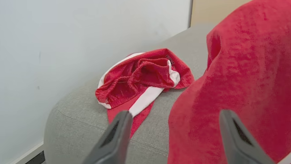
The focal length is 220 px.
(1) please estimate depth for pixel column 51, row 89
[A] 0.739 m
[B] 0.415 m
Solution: [A]
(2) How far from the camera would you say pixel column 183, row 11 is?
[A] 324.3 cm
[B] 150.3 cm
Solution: [B]
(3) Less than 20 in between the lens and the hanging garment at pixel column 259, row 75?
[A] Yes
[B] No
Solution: [A]
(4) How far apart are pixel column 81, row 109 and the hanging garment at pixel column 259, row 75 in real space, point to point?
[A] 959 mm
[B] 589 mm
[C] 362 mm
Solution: [C]
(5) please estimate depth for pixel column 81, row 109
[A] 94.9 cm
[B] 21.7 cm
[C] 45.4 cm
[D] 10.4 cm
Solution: [C]
